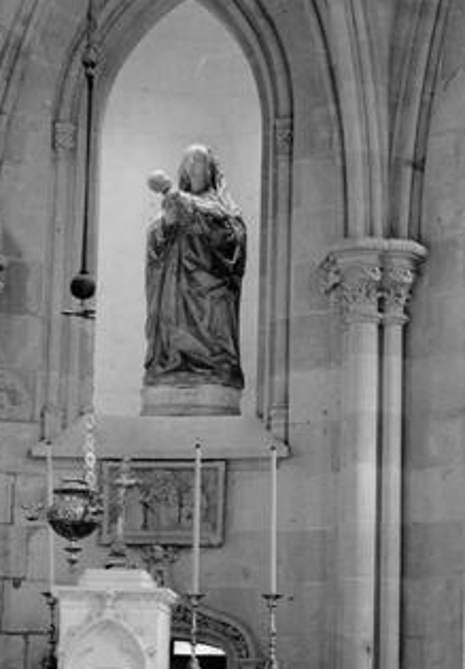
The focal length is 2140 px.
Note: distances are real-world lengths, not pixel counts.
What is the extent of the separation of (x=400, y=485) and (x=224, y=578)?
1.46 meters

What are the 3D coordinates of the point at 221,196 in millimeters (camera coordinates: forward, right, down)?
(15221, -76, -983)

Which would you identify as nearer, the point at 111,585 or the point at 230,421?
the point at 111,585

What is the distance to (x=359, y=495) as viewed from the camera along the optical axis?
13.9m

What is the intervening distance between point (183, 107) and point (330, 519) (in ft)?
11.4

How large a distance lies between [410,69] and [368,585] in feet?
11.4

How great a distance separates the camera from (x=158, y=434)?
14843 mm

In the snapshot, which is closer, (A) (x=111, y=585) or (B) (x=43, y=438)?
(A) (x=111, y=585)

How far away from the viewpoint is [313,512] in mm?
14430

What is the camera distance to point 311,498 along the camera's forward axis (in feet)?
47.4

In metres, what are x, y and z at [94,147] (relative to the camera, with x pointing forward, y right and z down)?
(15.58, -1.01, -1.36)

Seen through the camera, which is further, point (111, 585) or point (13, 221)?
point (13, 221)

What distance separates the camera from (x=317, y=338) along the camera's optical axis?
1473 centimetres

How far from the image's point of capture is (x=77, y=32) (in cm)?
1558

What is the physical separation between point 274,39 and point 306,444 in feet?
9.80

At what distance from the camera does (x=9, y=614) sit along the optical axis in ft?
48.2

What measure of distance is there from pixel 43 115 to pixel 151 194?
0.99 meters

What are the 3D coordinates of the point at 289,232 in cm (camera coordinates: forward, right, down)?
(1502, 40, -72)

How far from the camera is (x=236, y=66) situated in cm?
1580

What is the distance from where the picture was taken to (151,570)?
14195 millimetres

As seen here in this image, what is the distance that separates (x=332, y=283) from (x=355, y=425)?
1028 mm
